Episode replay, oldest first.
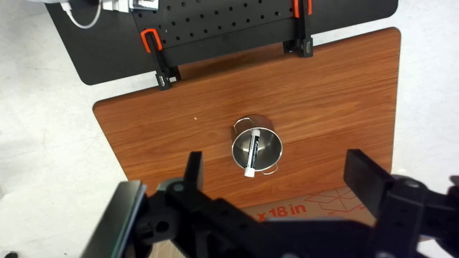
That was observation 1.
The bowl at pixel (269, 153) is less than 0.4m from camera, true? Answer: no
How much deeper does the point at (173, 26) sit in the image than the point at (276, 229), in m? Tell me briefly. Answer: By about 0.382m.
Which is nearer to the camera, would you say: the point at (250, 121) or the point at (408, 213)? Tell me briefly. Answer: It's the point at (408, 213).
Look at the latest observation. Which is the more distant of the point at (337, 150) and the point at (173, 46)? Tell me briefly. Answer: Farther: the point at (337, 150)
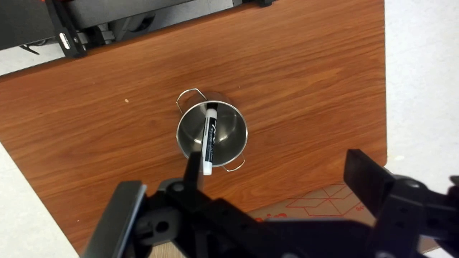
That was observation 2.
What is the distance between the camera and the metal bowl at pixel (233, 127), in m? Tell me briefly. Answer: Depth: 0.418m.
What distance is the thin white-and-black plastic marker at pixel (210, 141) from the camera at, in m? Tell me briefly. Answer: It's roughly 0.373m from the lens.
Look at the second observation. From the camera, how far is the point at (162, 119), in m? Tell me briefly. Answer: It's about 0.404m away.
